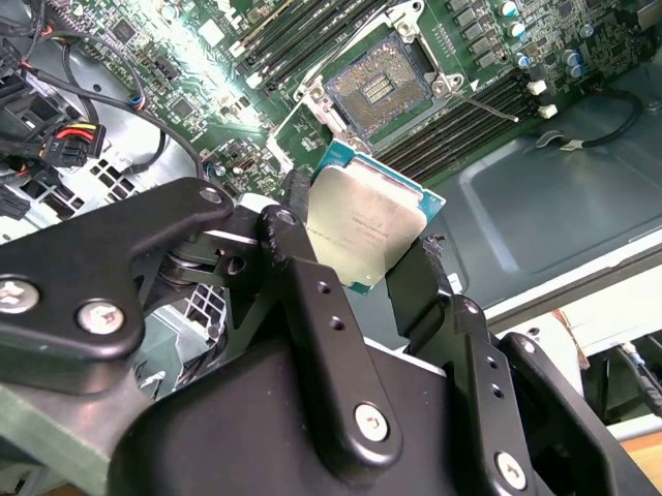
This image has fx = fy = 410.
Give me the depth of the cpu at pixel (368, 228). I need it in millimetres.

Maybe 145 mm.

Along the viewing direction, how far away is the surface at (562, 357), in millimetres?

396 mm, roughly.

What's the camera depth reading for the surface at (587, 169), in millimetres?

I'd estimate 246 mm.

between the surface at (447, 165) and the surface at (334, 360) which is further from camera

The surface at (447, 165), it's more distant.

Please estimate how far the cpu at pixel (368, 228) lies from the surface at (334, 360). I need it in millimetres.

About 80 mm, straight-line.

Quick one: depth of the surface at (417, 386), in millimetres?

It's 84 mm away.

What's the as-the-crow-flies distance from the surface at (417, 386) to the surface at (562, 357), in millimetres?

About 385 mm.

